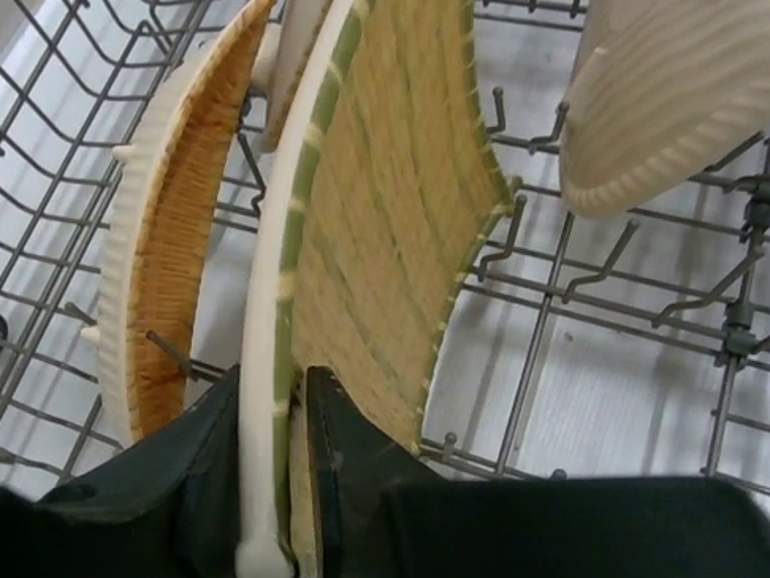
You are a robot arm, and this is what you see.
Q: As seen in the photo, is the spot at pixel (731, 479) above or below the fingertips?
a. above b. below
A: b
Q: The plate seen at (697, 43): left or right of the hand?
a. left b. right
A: b
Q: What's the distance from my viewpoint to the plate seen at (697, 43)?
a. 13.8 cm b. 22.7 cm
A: b
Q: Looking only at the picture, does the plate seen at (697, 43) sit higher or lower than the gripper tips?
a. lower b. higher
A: b
